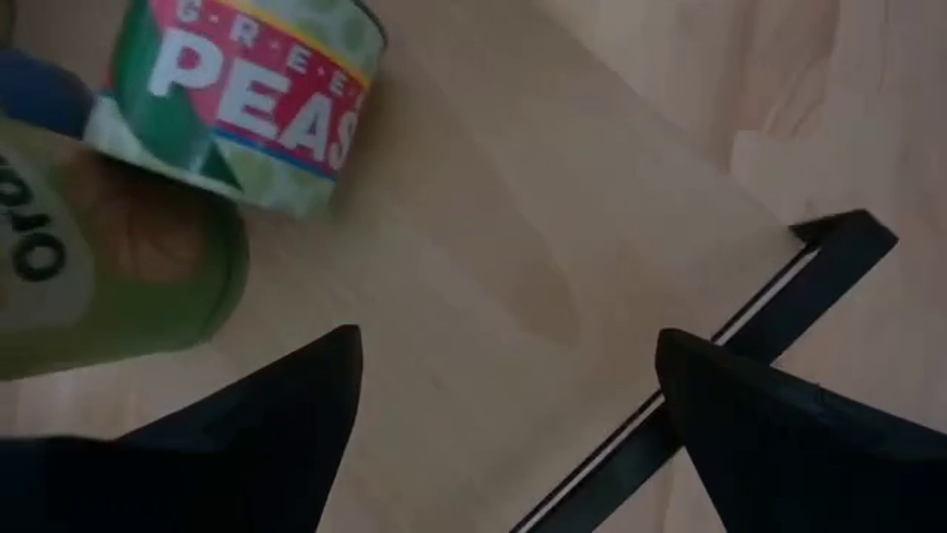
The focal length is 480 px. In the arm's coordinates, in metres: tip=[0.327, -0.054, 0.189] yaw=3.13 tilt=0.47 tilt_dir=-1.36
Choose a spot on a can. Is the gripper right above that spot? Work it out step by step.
Can: at (228, 104)
Going straight down, the gripper lands at: (525, 345)
Offset right in the image ≈ -0.064 m
Offset up in the image ≈ 0.055 m
Image right, in the arm's axes = (cos(yaw), sin(yaw)) = (cos(3.13), sin(3.13)) = (-1.000, 0.012)
Image up, in the arm's axes = (-sin(yaw), cos(yaw)) = (-0.012, -1.000)
Move = offset right × image right + offset up × image up = -0.064 × (-1.000, 0.012) + 0.055 × (-0.012, -1.000) = (0.063, -0.056) m
New position = tip + move = (0.327, -0.054) + (0.063, -0.056) = (0.390, -0.110) m
Length of the move = √(0.063² + (-0.056)²) = 0.084 m
Lined up (within 0.02 m)? 0.084 ≥ 0.02, so no
